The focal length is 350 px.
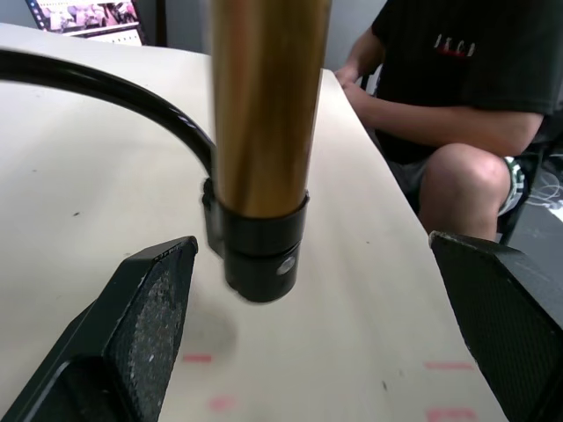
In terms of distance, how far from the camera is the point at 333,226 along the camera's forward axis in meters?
0.208

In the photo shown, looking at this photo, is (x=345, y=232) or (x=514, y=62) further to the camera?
(x=514, y=62)

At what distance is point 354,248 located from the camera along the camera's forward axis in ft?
0.631

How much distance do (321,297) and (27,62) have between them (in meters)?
0.137

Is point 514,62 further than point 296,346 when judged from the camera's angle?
Yes

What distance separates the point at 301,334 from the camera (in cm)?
14.2

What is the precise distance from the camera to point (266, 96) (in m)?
0.075

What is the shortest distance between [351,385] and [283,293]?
45 mm

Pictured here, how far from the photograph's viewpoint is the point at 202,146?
0.354 ft

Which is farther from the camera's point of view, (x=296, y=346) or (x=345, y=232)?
(x=345, y=232)

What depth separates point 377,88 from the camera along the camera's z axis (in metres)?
0.877

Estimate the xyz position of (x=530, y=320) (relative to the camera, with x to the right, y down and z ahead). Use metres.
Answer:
(0.046, 0.020, 0.063)

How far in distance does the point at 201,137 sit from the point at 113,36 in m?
1.002

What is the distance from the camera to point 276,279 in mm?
110

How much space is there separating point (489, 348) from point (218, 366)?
0.296ft

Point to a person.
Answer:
[458, 105]

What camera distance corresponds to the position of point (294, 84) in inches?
2.94

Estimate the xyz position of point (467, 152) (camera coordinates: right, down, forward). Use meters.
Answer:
(0.315, -0.098, 0.583)
